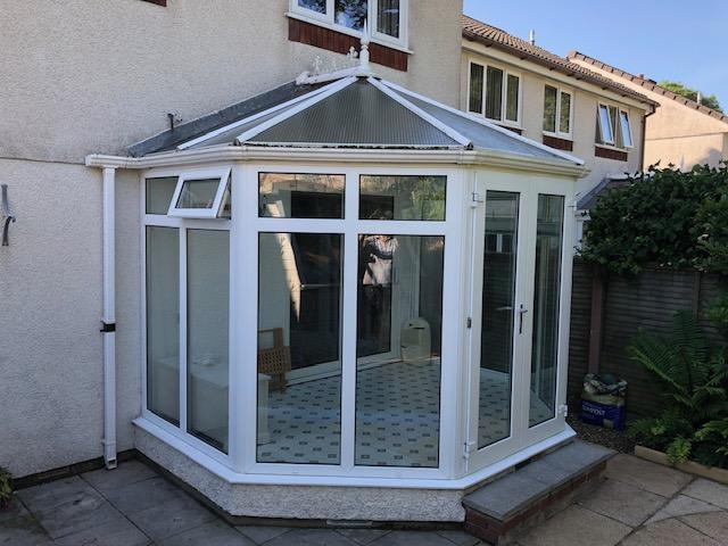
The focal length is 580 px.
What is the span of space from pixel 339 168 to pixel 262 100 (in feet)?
7.90

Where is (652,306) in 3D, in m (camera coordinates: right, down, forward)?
(3.43, 0.40, 6.94)

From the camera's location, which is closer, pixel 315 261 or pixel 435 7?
pixel 315 261

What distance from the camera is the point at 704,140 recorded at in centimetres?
2314

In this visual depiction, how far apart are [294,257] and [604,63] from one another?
2223 cm

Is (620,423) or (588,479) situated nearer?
(588,479)

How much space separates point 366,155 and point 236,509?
9.80 ft

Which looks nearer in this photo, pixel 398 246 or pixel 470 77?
pixel 398 246

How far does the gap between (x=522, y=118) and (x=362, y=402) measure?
34.4 feet

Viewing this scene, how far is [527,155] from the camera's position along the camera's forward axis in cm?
501

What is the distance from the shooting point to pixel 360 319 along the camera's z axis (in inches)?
187

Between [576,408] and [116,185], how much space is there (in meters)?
6.12

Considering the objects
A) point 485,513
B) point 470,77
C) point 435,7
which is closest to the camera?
point 485,513

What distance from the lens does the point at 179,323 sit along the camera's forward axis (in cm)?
555

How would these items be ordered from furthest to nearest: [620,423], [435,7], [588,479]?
[435,7] → [620,423] → [588,479]

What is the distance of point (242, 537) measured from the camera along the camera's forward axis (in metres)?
4.51

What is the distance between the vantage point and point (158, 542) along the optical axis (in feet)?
14.6

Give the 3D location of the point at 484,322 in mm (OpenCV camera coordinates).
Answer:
(1013, 418, 4922)

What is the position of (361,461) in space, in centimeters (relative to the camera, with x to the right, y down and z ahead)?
(-2, 153, 472)

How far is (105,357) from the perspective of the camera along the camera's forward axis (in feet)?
18.6

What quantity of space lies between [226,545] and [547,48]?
22107mm

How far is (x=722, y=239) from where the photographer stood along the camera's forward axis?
6.04m

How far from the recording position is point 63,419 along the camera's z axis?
18.0ft
